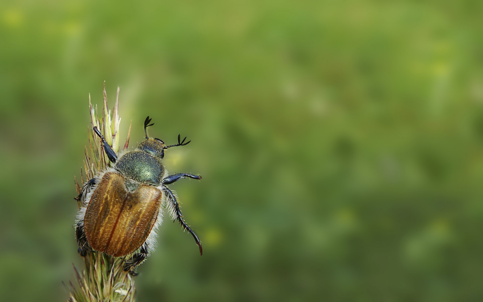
Could you tell me the width of the dried plant spike near (99,264) (inches)? Answer in a sentence.
The dried plant spike near (99,264) measures 0.2 inches across.
Give the depth of the dried plant spike near (99,264) relative to the camera. I need it in inches. Answer in a sentence.
The camera is separated from the dried plant spike near (99,264) by 1.4 inches.
